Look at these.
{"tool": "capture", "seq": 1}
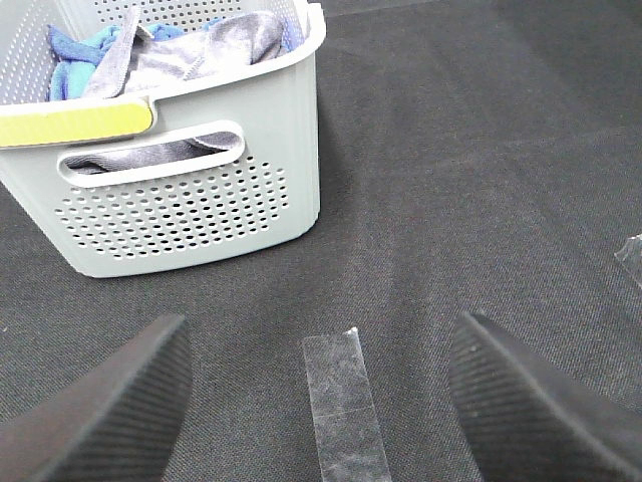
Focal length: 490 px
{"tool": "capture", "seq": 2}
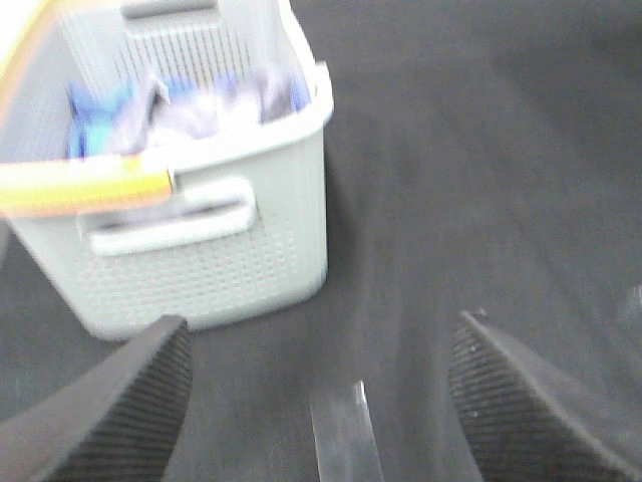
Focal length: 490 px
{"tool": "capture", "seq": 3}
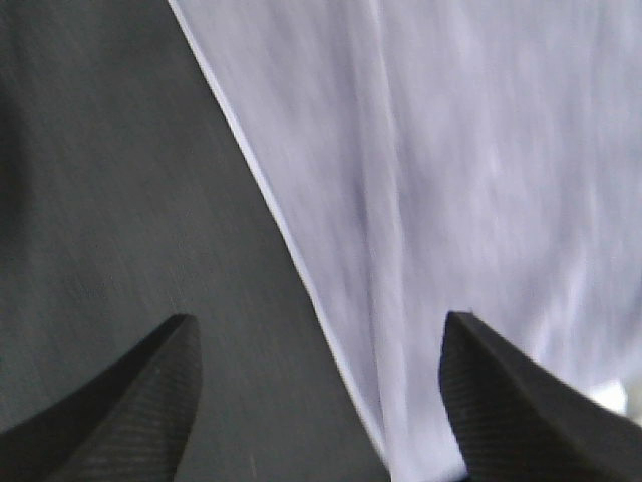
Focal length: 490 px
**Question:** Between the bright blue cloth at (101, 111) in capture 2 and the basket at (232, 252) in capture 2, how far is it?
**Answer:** approx 277 mm

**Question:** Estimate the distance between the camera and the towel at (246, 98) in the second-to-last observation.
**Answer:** Close to 542 mm.

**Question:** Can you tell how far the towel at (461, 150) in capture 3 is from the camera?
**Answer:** About 300 mm.

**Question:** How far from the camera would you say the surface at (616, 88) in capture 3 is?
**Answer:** The depth is 300 mm.

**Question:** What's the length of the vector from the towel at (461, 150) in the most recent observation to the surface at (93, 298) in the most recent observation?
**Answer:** My estimate is 237 mm.

